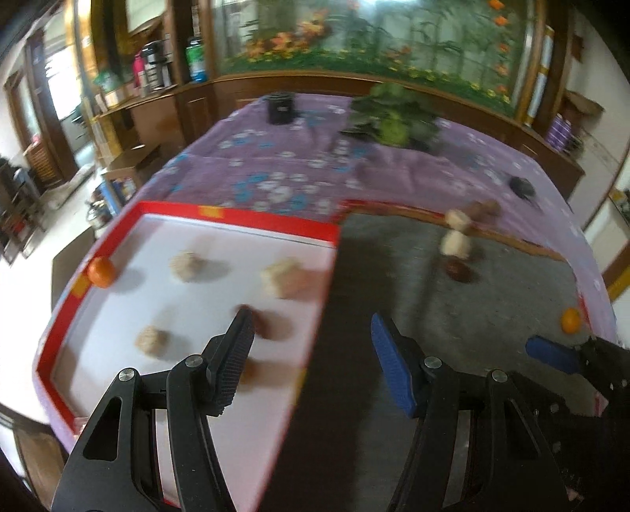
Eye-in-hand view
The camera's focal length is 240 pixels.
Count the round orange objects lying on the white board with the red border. There is one round orange object on the white board.
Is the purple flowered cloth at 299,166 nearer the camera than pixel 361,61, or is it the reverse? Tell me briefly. The purple flowered cloth at 299,166 is closest.
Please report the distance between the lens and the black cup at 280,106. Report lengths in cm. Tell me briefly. 41.4 centimeters.
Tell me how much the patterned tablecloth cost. I can't tell from the photo what the tablecloth cost.
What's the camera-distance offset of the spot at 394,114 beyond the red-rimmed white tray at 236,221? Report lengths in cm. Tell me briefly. Roughly 9.7 centimeters farther from the camera.
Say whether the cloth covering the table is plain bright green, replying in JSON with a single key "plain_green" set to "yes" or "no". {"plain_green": "no"}
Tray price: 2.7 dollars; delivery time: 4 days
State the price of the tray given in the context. The tray's price is 2.7 dollars.
